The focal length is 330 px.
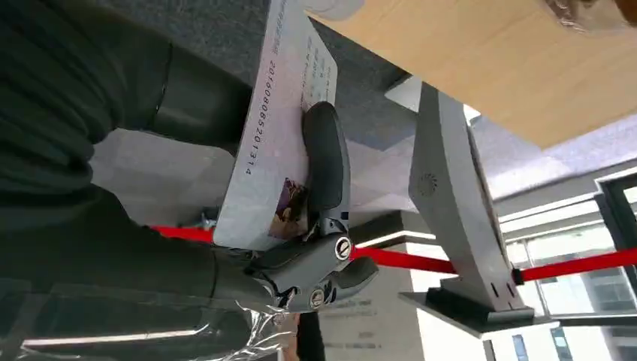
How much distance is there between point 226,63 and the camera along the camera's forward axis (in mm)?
1357

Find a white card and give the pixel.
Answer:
(274,147)
